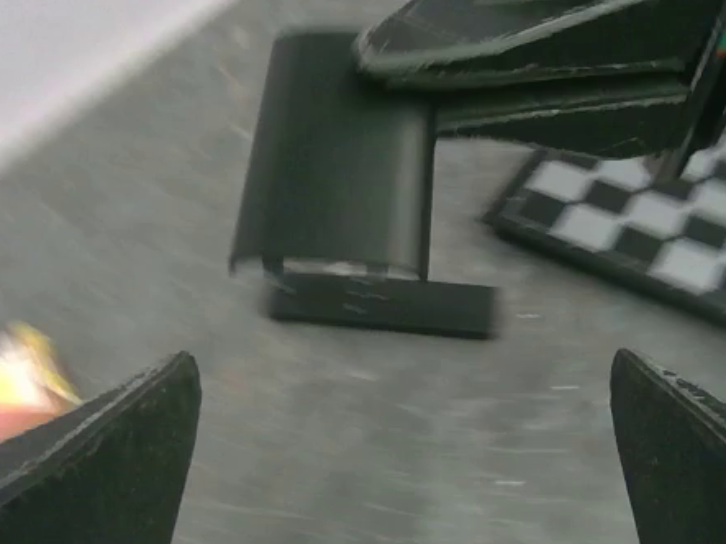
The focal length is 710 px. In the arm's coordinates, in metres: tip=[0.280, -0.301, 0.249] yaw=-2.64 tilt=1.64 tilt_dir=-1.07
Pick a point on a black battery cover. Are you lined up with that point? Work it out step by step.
Black battery cover: pixel (338, 156)
Where the gripper would land if lowered straight down: below the image
Error right in the image ≈ -0.012 m
Error up in the image ≈ 0.030 m
Image right, in the arm's axes = (cos(yaw), sin(yaw)) = (cos(-2.64), sin(-2.64)) = (-0.877, -0.481)
Image up, in the arm's axes = (-sin(yaw), cos(yaw)) = (0.481, -0.877)
Move = error right × image right + error up × image up = -0.012 × (-0.877, -0.481) + 0.030 × (0.481, -0.877) = (0.025, -0.021) m
New position = tip + move = (0.280, -0.301) + (0.025, -0.021) = (0.305, -0.322) m
Distance to move = √(0.025² + (-0.021)²) = 0.033 m
Lined up (within 0.02 m)? 0.033 ≥ 0.02, so no
